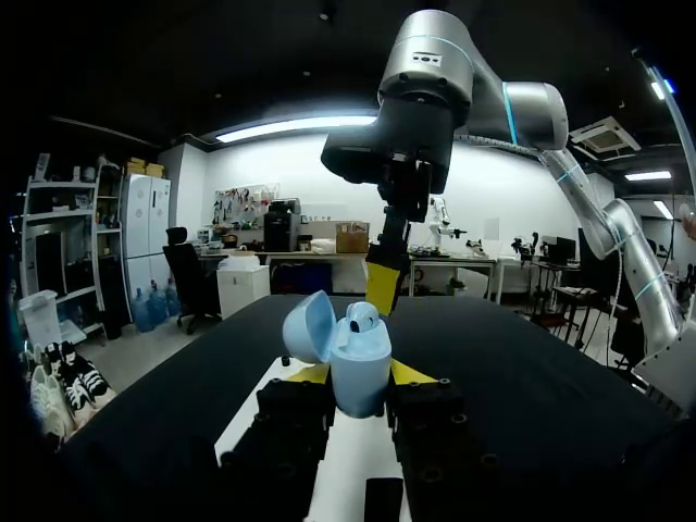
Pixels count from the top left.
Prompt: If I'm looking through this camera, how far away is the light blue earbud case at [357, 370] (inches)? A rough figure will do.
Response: roughly 3 in

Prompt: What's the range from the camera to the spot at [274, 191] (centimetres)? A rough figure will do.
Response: roughly 295 cm

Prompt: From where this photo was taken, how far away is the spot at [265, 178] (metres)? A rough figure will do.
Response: roughly 2.94 m

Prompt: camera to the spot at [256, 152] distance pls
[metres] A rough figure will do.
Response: roughly 2.89 m

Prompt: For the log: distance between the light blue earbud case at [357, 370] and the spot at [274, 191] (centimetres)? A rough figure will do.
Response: roughly 336 cm

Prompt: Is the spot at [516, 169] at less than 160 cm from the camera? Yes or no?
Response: no

